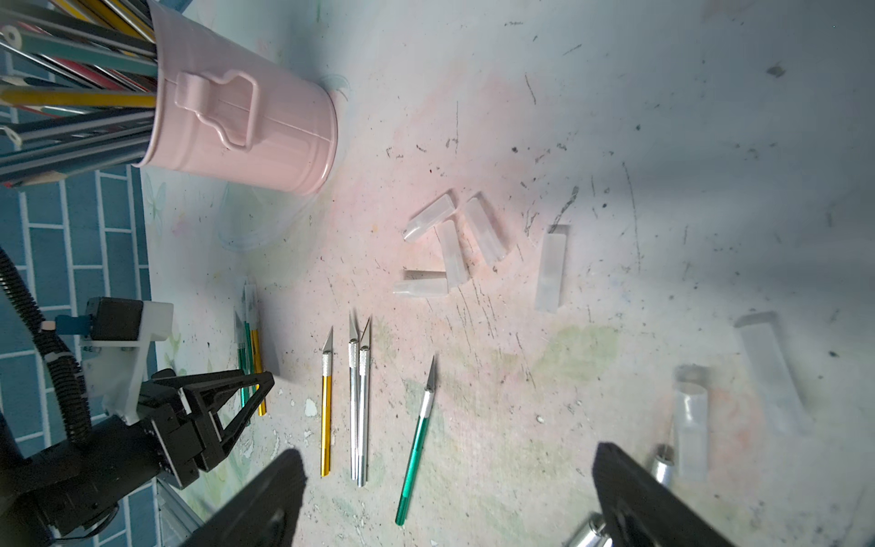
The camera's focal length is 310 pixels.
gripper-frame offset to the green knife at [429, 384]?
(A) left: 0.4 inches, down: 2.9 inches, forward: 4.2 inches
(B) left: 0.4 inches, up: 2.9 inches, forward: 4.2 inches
A
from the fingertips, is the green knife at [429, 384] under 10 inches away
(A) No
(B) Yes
B
